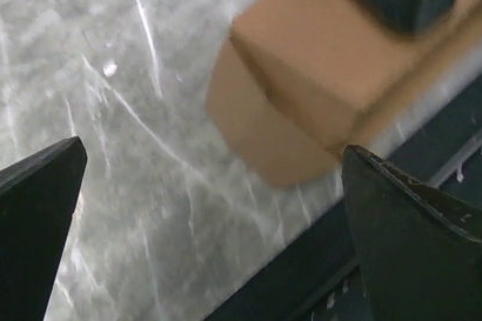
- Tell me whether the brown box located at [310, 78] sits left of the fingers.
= No
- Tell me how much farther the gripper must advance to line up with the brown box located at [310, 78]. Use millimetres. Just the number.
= 11
